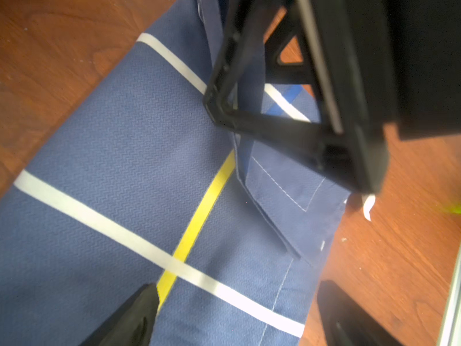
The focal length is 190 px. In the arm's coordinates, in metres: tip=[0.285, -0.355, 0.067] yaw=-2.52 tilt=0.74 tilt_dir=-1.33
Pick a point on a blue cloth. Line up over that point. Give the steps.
Blue cloth: at (135, 155)
Spot straight below the gripper: (219, 261)
Offset right in the image: about -0.061 m
Offset up in the image: about 0.068 m
Image right, in the arm's axes = (cos(yaw), sin(yaw)) = (cos(-2.52), sin(-2.52)) = (-0.813, -0.582)
Image up, in the arm's axes = (-sin(yaw), cos(yaw)) = (0.582, -0.813)
Move = offset right * image right + offset up * image up = -0.061 * (-0.813, -0.582) + 0.068 * (0.582, -0.813) = (0.089, -0.020) m
New position = tip + move = (0.285, -0.355) + (0.089, -0.020) = (0.374, -0.375) m
Distance to move = sqrt(0.089^2 + (-0.020)^2) = 0.091 m
Lined up to begin with (within 0.02 m)? 0.091 >= 0.02, so no
